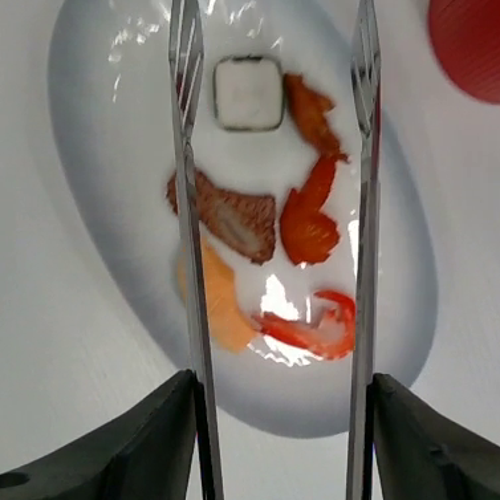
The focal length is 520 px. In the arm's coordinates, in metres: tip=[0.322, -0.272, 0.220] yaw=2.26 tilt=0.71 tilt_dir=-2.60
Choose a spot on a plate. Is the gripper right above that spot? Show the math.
Plate: pixel (108, 70)
Going straight down, the gripper lands at: (253, 298)
Offset right in the picture ≈ -0.087 m
Offset up in the picture ≈ 0.139 m
Picture right, in the arm's axes = (cos(yaw), sin(yaw)) = (cos(2.26), sin(2.26)) = (-0.636, 0.772)
Picture up, in the arm's axes = (-sin(yaw), cos(yaw)) = (-0.772, -0.636)
Move = offset right × picture right + offset up × picture up = -0.087 × (-0.636, 0.772) + 0.139 × (-0.772, -0.636) = (-0.052, -0.156) m
Target = tip + move = (0.322, -0.272) + (-0.052, -0.156) = (0.270, -0.428) m
Distance to move = √((-0.052)² + (-0.156)²) = 0.164 m
Lined up (within 0.02 m)? 0.164 ≥ 0.02, so no
